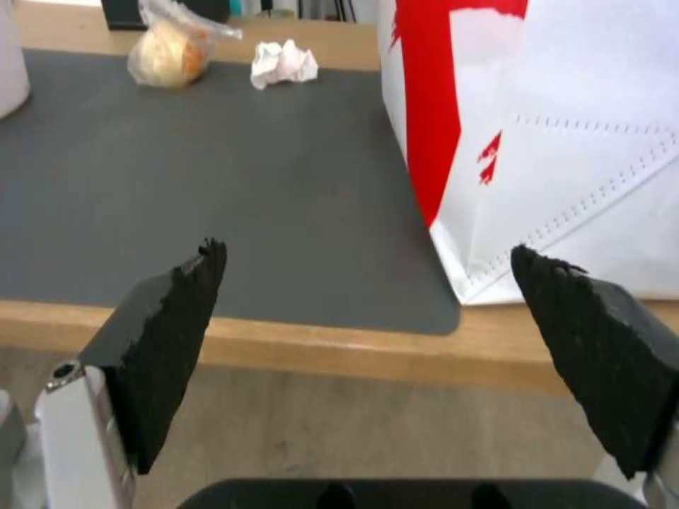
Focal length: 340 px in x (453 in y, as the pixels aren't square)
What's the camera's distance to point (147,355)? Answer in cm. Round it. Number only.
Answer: 8
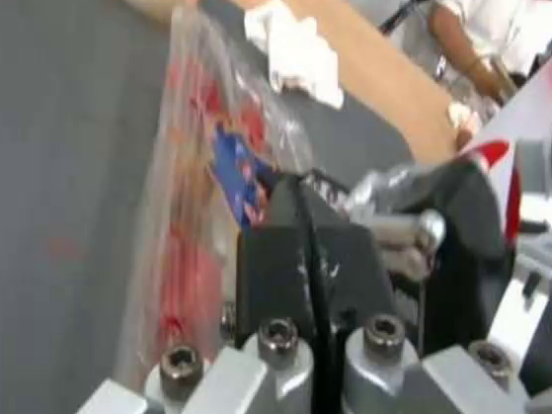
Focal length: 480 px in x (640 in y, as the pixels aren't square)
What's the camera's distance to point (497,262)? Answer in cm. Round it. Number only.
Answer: 16
